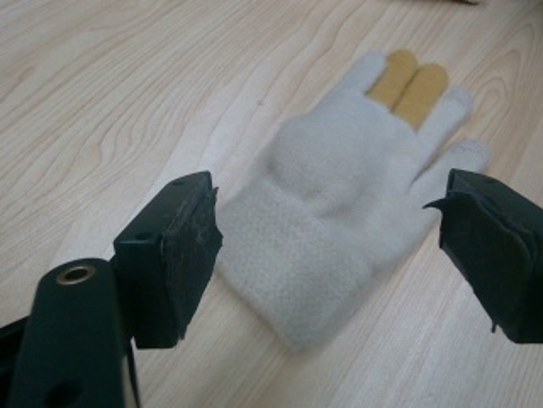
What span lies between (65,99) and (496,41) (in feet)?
0.99

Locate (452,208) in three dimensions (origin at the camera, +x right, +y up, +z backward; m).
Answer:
(0.049, -0.001, -0.095)

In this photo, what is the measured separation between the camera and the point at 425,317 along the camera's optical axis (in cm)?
17.5

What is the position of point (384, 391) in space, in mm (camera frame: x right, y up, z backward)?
(51, -84, -161)

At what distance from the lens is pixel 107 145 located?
211 mm

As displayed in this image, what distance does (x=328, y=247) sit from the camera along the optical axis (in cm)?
17.5

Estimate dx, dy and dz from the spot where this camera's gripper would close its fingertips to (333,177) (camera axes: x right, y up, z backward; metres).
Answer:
(0.010, 0.015, -0.068)

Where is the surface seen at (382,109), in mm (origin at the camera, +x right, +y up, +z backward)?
(65, 55, -210)

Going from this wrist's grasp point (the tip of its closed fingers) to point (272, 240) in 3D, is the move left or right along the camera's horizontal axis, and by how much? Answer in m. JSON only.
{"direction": "left", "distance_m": 0.020}

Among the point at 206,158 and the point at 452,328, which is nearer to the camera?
the point at 452,328

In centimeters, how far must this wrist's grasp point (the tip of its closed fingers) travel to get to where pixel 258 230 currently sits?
7.0

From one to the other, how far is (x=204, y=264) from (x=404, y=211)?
13.2cm

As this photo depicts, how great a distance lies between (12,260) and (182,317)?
5.58 inches

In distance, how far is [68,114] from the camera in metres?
0.22

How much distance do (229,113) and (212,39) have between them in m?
0.06

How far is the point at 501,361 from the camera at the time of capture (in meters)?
0.17

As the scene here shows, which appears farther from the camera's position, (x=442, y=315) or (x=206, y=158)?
(x=206, y=158)

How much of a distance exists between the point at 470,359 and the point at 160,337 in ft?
0.51

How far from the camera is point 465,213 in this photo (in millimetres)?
88

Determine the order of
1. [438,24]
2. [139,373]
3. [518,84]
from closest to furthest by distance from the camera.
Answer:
1. [139,373]
2. [518,84]
3. [438,24]

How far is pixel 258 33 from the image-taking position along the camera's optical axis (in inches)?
10.09

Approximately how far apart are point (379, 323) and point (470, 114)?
0.15 metres

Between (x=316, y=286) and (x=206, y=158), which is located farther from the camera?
(x=206, y=158)

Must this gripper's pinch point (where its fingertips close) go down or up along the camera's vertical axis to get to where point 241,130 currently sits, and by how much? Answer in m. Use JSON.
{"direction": "up", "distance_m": 0.046}

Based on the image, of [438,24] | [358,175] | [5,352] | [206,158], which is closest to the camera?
[5,352]

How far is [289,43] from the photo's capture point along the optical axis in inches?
9.98

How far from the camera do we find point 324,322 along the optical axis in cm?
16.2
